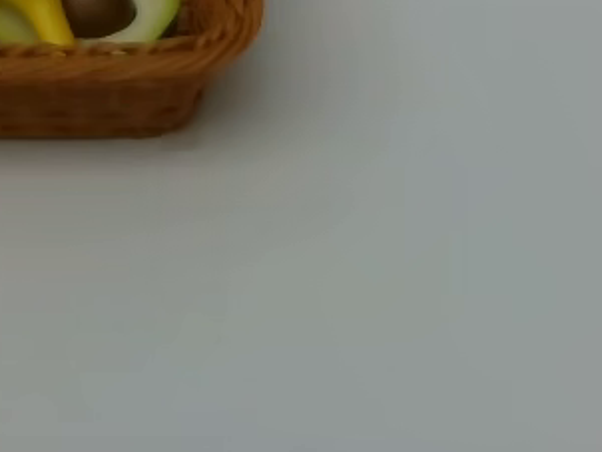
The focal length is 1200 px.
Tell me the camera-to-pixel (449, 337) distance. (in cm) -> About 44.0 cm.
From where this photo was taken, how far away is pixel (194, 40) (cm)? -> I'd estimate 46.3 cm.
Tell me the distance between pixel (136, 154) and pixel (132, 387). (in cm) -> Looks like 12.1 cm.
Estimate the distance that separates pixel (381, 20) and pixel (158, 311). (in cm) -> Roughly 20.4 cm.
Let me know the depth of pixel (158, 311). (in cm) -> Estimated at 44.4 cm.
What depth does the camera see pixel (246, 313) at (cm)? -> Around 44.4 cm.
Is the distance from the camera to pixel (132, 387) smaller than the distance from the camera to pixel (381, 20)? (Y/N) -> Y
